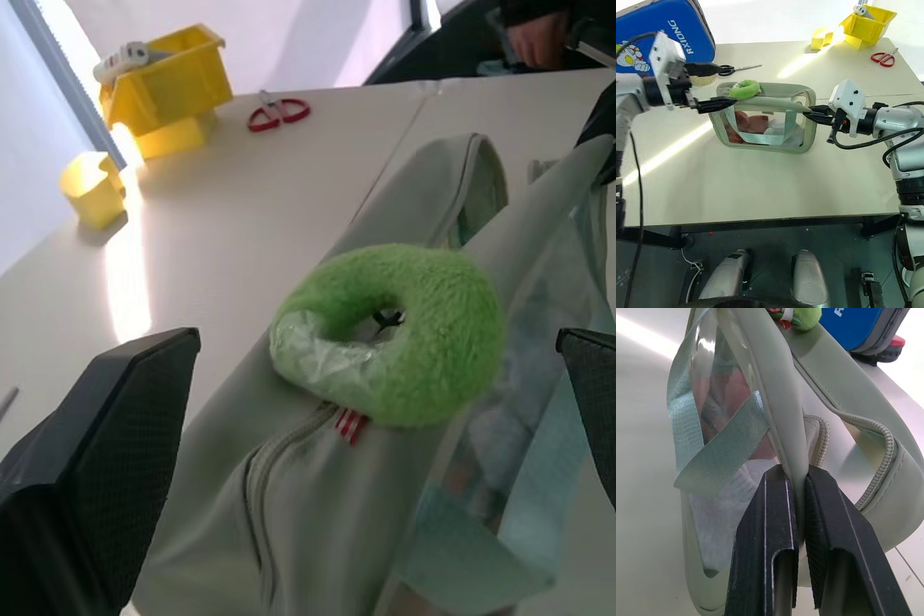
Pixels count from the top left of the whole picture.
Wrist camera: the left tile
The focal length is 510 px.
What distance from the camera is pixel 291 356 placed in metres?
0.128

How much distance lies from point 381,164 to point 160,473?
509 millimetres

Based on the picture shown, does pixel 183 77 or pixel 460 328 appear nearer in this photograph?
pixel 460 328

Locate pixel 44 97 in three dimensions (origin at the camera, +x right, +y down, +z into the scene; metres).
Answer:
(-0.422, -0.337, 0.827)

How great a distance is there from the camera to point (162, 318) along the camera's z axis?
0.456 meters

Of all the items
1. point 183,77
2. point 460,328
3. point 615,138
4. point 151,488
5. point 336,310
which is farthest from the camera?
point 183,77

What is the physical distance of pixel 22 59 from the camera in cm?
79.5

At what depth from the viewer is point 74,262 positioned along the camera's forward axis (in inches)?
22.92

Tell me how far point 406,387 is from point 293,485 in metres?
0.037

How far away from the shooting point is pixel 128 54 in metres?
0.632

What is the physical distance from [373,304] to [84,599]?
9.1cm

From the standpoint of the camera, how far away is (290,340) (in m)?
0.130

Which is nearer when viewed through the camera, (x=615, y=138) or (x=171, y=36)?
(x=615, y=138)

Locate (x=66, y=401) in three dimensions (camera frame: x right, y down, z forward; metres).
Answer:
(-0.033, 0.013, 0.070)

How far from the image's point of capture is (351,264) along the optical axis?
0.139 metres

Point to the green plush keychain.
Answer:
[392,332]

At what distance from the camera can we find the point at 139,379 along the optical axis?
7.5cm

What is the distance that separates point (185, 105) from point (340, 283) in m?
0.624
